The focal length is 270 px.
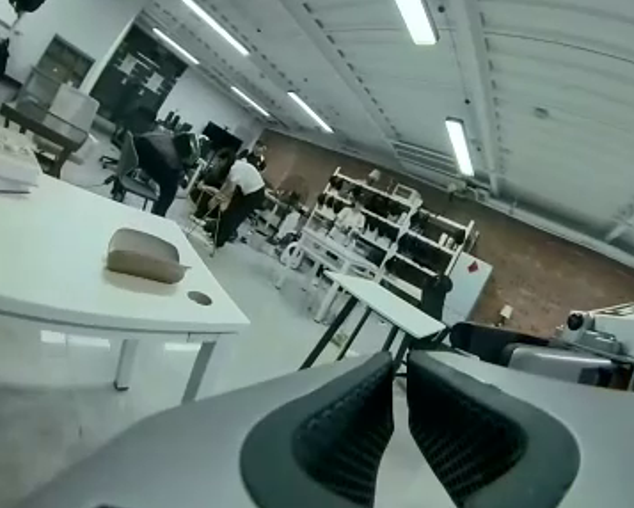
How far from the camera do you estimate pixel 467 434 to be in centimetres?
6.5

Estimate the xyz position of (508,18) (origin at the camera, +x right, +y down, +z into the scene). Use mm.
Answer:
(1258, -1692, 1133)

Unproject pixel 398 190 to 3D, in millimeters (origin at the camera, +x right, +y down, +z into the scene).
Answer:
(1406, -1109, 4444)

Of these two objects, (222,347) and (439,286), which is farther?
(439,286)

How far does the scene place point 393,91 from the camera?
3.134m

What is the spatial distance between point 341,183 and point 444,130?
2.066 meters

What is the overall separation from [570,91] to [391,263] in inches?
135.09

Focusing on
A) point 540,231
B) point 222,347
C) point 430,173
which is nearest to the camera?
point 222,347

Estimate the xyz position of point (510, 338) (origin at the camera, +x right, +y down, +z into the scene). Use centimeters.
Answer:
(16.6, 8.2, 19.4)

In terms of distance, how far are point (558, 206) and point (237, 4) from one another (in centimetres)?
581.1

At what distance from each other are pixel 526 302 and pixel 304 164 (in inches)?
180.13

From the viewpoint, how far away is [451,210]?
4.061 m

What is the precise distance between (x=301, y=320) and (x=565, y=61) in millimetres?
3310

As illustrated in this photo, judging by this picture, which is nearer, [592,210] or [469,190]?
[592,210]

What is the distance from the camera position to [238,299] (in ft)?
8.519

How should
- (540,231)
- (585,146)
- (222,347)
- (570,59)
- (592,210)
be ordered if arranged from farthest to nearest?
(540,231)
(592,210)
(585,146)
(570,59)
(222,347)

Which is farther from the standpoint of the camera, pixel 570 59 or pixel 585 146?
pixel 585 146

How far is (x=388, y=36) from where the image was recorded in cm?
215.0

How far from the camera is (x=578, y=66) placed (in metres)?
1.054

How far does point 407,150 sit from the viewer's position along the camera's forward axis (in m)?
4.105

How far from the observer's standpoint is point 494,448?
0.180 feet

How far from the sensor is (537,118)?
1.861 meters

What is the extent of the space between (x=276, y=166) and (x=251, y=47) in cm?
225.3
